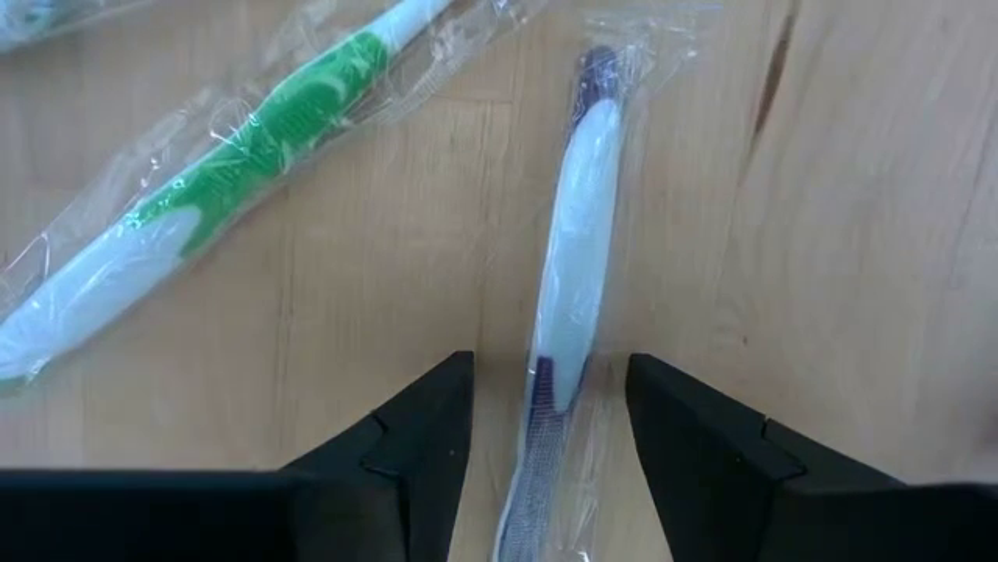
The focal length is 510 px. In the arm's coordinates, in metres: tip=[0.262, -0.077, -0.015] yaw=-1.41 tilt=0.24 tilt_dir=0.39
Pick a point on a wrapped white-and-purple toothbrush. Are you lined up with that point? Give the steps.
Wrapped white-and-purple toothbrush: at (569, 297)
Going straight down, the gripper lands at: (550, 374)
Error right in the picture ≈ 0.003 m
Error up in the picture ≈ 0.018 m
Picture right, in the arm's axes = (cos(yaw), sin(yaw)) = (cos(-1.41), sin(-1.41)) = (0.160, -0.987)
Picture up, in the arm's axes = (-sin(yaw), cos(yaw)) = (0.987, 0.160)
Move = error right * picture right + error up * picture up = 0.003 * (0.160, -0.987) + 0.018 * (0.987, 0.160) = (0.018, 0.000) m
Goal = tip + move = (0.262, -0.077) + (0.018, 0.000) = (0.280, -0.077) m
Distance to move = sqrt(0.018^2 + 0.000^2) = 0.018 m
Lined up (within 0.02 m)? 0.018 < 0.02, so yes
